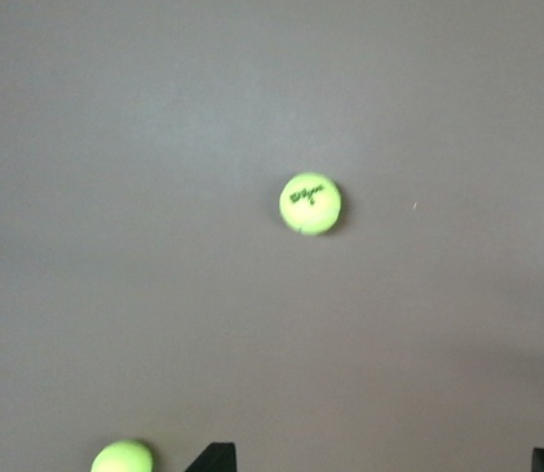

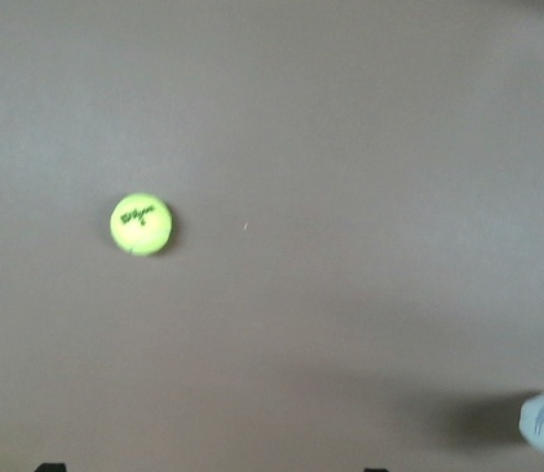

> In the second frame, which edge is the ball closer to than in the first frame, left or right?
left
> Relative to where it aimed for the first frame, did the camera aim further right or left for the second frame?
right
